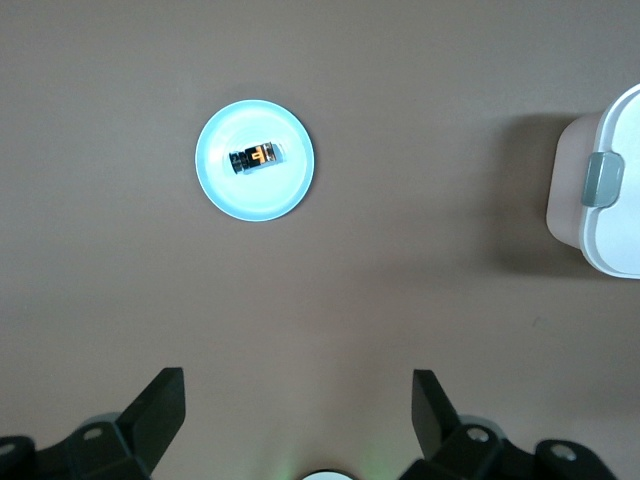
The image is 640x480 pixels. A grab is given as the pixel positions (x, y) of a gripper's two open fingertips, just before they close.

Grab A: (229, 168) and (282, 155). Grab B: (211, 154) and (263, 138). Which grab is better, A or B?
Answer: A

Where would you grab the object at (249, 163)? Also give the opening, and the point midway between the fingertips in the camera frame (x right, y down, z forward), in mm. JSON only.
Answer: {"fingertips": [[250, 142], [259, 173]], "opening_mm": 49, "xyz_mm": [-107, -135, 606]}

